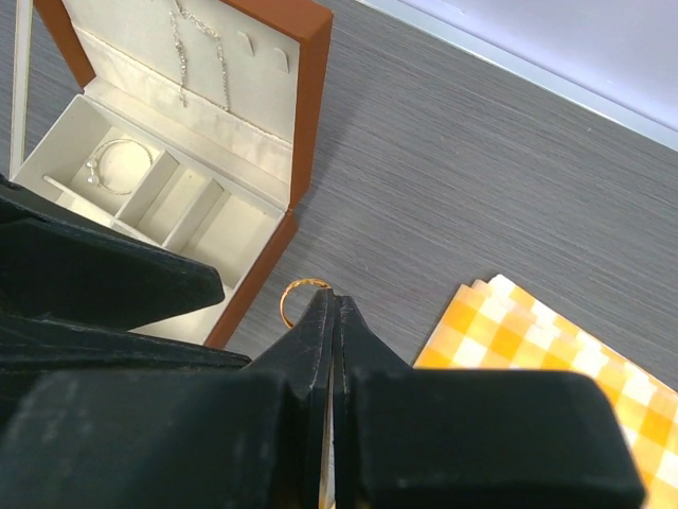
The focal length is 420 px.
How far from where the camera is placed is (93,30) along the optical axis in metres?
0.321

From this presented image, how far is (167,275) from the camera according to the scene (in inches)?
6.20

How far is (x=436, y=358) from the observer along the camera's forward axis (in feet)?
1.266

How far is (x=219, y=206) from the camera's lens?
0.412 meters

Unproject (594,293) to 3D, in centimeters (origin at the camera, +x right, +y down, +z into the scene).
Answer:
(25.1, 3.9, 40.5)

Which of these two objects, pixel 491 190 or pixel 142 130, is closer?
pixel 142 130

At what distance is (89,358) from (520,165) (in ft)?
1.407

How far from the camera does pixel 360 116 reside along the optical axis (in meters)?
0.437

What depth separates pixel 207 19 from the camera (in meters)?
0.247

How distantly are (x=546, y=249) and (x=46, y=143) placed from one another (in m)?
0.480

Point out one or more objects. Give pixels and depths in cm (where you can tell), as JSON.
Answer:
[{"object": "open wooden jewelry box", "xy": [302, 106], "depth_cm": 25.1}, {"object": "thin gold hoop", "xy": [299, 296]}, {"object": "silver bracelet", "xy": [120, 164]}, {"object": "chain", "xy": [221, 59]}]

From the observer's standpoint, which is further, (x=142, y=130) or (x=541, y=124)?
(x=541, y=124)

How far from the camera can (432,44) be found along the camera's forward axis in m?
0.453

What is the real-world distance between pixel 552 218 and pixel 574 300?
8.4 centimetres

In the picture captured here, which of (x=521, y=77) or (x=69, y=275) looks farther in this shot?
(x=521, y=77)

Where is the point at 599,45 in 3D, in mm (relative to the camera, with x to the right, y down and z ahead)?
(257, -208, 408)

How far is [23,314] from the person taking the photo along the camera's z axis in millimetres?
142

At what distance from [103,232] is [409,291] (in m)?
0.302
